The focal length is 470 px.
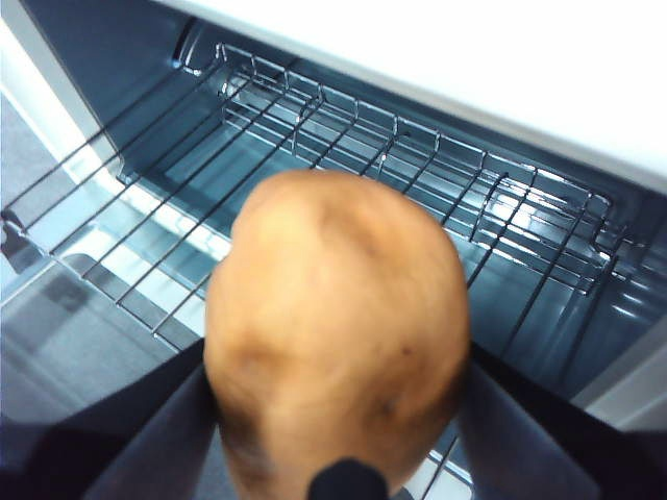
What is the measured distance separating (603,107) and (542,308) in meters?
0.204

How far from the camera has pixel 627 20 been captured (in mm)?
68

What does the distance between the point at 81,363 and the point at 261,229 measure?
22.8 centimetres

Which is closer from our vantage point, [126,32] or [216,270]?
[216,270]

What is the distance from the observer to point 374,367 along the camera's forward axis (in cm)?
8.3

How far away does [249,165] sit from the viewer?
29.7 centimetres

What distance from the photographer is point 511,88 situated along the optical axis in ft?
0.285

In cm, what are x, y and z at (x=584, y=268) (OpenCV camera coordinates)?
(14.1, 1.1, 27.6)

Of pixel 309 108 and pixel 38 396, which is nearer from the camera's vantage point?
pixel 38 396

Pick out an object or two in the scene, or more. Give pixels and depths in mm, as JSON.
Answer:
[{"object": "rack", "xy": [345, 134], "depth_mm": 306}, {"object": "potato", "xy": [334, 334], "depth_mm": 82}]

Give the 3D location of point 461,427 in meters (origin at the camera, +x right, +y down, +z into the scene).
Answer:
(0.030, 0.045, 0.117)

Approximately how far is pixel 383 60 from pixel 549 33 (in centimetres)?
3.4

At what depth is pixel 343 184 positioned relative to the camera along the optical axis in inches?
3.89

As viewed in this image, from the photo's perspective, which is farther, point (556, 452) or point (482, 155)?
point (482, 155)

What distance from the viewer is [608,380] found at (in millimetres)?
147

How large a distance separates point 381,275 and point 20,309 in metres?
0.288

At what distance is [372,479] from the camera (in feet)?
0.220

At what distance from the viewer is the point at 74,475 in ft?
0.206
